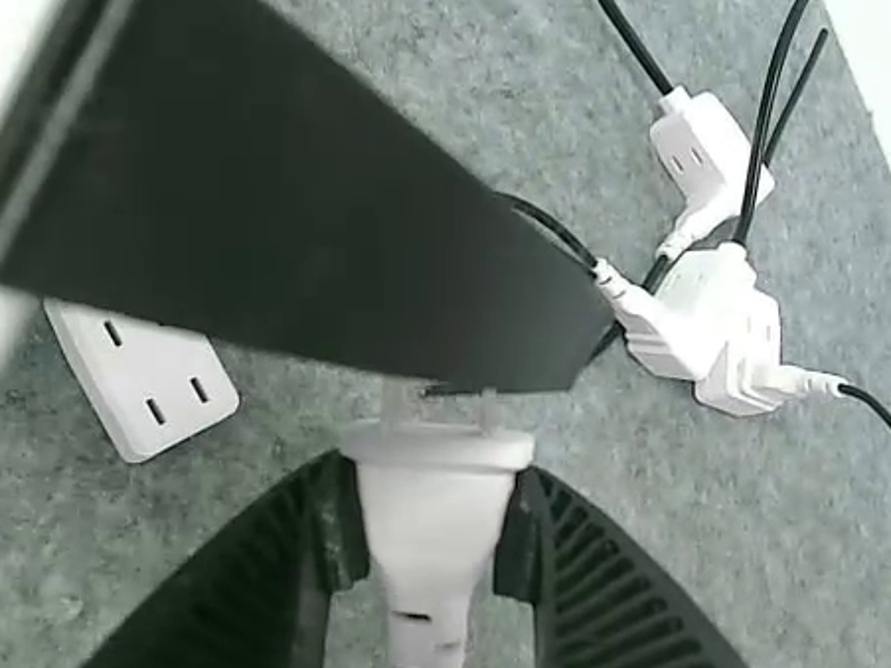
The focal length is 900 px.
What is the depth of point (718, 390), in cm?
34.9
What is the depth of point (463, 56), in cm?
34.0
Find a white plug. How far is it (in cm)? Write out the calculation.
Position in the image: (702, 145)
Endpoints: (697, 96), (706, 236)
Apparent size = sqrt((706 - 697)**2 + (236 - 96)**2) = 140 px
True size ~ 5.8 cm
Distance from the camera = focal length * true size / apparent size = 900 * 5.8 / 140 = 37.3 cm
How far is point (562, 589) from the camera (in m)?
0.10
